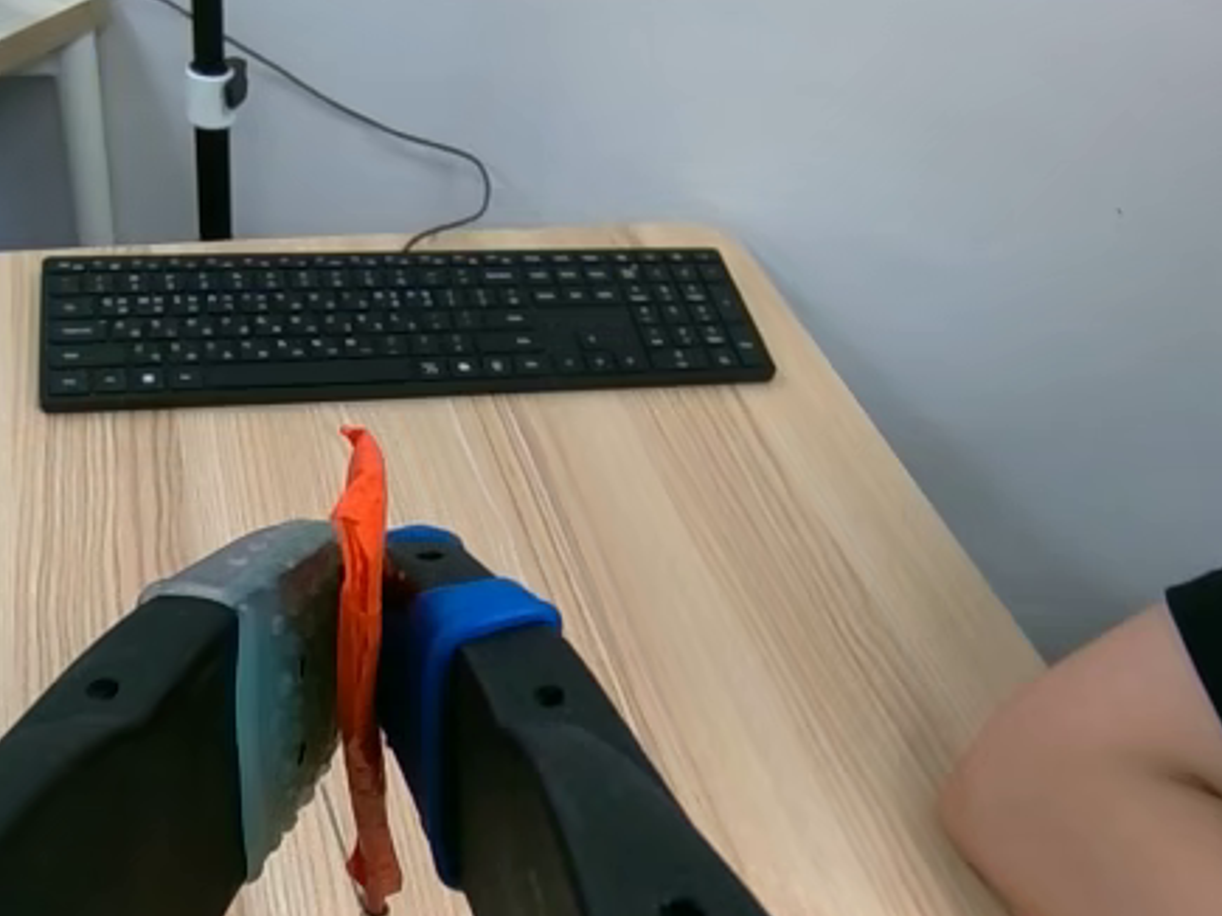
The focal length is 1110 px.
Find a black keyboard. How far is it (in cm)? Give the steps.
Location: (198, 330)
Edge pixels: (42, 334), (753, 325)
Size in the image = √((753 − 42)² + (334 − 325)²) = 711 px
Real size ≈ 41.4 cm
Distance = focal length × real size ÷ size in the image = 1110 × 41.4 ÷ 711 = 64.6 cm
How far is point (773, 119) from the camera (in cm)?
70.9
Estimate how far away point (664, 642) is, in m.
0.524
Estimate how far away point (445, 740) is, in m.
0.106
